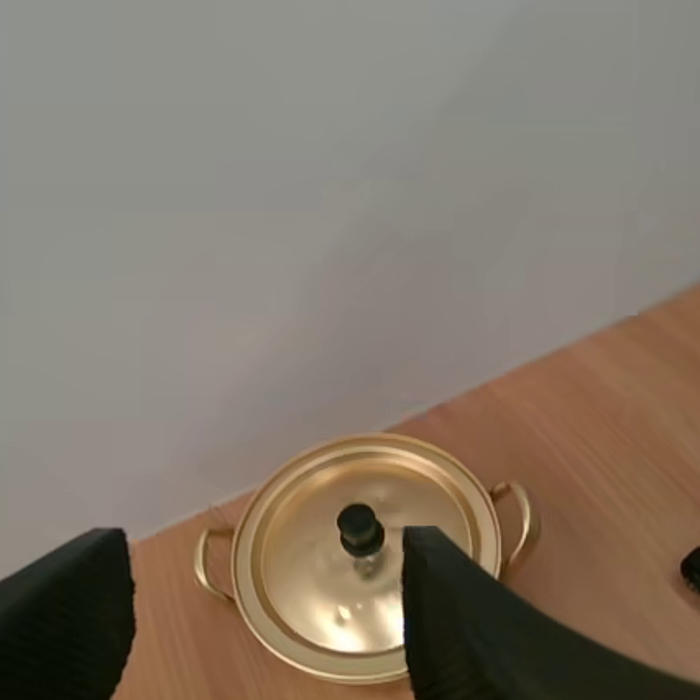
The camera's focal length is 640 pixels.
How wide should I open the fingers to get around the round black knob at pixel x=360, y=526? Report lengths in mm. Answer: About 26 millimetres
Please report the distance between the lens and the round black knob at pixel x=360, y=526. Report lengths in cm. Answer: About 37.9 centimetres
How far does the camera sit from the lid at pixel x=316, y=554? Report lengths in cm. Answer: About 40.0 centimetres
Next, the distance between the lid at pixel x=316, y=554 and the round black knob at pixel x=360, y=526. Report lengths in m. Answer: About 0.041 metres
